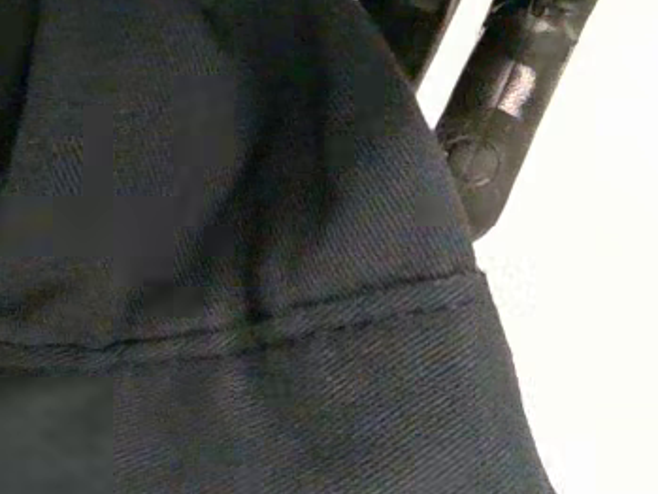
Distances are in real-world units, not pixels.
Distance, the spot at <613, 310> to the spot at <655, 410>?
Close to 8.2 centimetres.

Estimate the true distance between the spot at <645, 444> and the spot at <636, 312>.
Close to 10.5 centimetres.

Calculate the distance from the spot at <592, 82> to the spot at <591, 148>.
That's roughly 5.1 centimetres.

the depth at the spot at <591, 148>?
I'd say 61.5 centimetres.

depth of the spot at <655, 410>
61.8 centimetres, roughly.

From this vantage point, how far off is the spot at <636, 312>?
The depth is 61.5 centimetres.

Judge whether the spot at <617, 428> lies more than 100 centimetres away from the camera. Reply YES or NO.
NO

